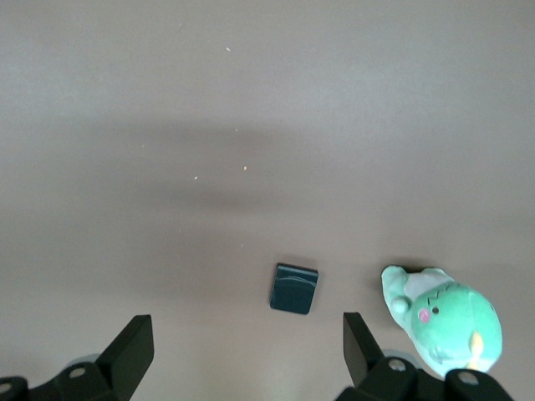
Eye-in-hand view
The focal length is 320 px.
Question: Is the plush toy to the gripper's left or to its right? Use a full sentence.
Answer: To line up with the plush toy, the gripper must shift right.

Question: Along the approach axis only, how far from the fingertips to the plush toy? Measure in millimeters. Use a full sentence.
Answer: The approach depth from the fingertips to the plush toy is about 210 mm.

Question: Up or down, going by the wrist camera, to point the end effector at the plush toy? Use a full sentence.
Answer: To line up on the plush toy, the camera view shows the gripper should go down.

